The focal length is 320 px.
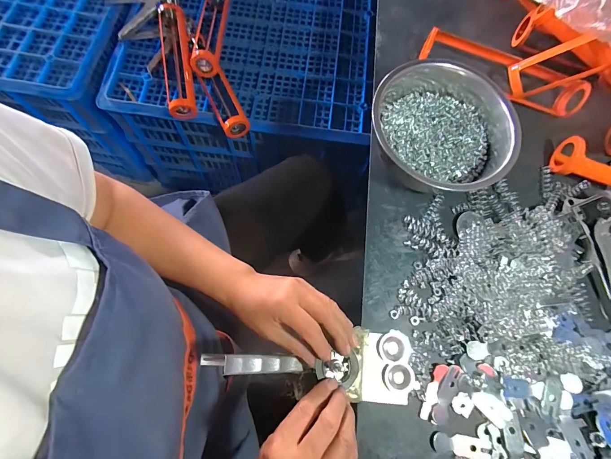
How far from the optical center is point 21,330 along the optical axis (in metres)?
0.188

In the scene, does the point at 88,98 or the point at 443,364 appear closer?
the point at 443,364

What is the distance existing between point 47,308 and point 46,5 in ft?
3.019

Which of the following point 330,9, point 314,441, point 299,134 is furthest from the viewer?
point 330,9

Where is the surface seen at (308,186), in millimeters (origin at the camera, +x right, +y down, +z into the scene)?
(6, -71, 523)

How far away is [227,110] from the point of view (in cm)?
69.1

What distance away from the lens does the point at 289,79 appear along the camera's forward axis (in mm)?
732

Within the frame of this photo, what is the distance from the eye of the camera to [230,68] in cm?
74.6

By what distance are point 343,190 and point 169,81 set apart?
1.570 feet

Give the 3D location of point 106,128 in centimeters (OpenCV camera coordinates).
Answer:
(-49.7, -25.3, 79.7)

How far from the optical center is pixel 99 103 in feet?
2.216

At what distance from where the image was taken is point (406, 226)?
16.87 inches

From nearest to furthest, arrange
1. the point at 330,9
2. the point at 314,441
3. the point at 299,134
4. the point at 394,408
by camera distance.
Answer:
the point at 314,441, the point at 394,408, the point at 299,134, the point at 330,9

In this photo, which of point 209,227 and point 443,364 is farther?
point 209,227

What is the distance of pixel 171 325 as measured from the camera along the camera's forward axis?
0.969 feet

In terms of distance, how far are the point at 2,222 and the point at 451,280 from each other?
421 millimetres

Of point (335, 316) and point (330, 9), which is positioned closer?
point (335, 316)

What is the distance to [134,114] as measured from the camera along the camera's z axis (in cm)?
68.1

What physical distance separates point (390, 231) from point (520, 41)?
398 millimetres

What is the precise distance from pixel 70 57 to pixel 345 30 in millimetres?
635

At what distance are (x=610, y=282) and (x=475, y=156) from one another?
0.780 ft

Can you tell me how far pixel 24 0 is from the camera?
2.493 ft

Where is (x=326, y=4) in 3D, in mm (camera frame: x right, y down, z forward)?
(52, -562, 798)
